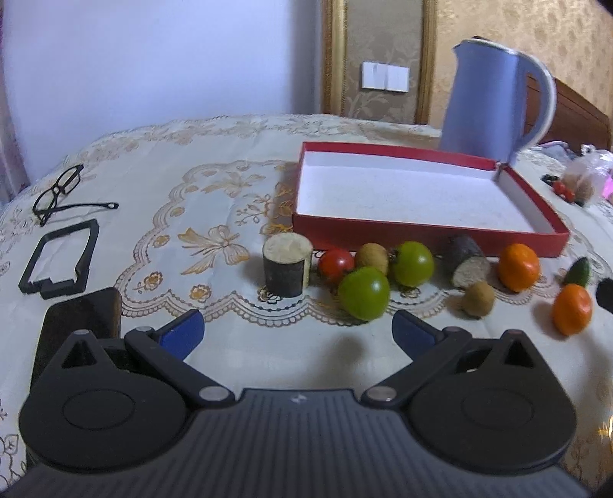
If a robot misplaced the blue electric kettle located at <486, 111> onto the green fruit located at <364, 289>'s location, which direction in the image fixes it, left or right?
right
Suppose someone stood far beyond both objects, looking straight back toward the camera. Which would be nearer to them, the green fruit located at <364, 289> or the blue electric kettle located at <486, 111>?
the blue electric kettle
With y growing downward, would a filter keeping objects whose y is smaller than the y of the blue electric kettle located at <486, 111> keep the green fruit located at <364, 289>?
no
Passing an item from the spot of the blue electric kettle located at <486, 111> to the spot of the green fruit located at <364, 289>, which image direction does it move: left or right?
left
